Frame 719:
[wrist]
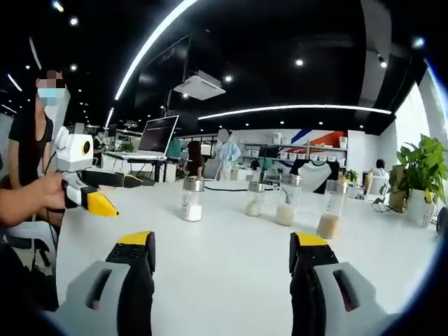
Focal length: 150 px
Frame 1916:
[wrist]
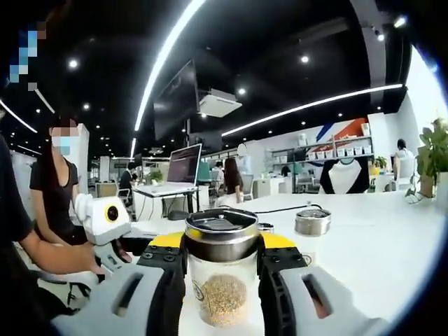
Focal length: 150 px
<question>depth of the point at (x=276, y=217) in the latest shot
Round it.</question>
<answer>54 cm or so.</answer>
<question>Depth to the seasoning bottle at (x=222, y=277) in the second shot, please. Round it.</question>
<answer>The seasoning bottle at (x=222, y=277) in the second shot sits about 8 cm away.</answer>
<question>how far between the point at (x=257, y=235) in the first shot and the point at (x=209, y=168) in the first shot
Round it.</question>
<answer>About 256 cm, straight-line.</answer>
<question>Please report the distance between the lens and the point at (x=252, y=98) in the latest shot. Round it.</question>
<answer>Somewhere near 362 cm.</answer>
